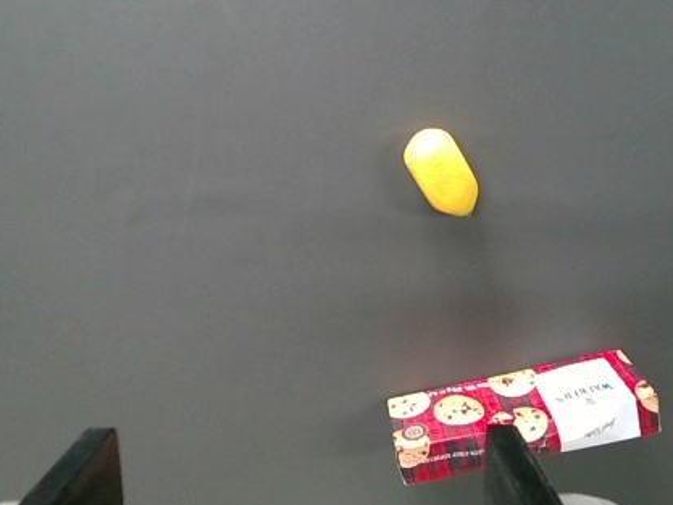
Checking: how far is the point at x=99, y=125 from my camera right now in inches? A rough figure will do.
22

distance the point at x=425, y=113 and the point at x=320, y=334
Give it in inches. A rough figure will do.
9

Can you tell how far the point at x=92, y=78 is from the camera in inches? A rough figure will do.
22

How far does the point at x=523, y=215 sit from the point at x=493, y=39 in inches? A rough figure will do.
6

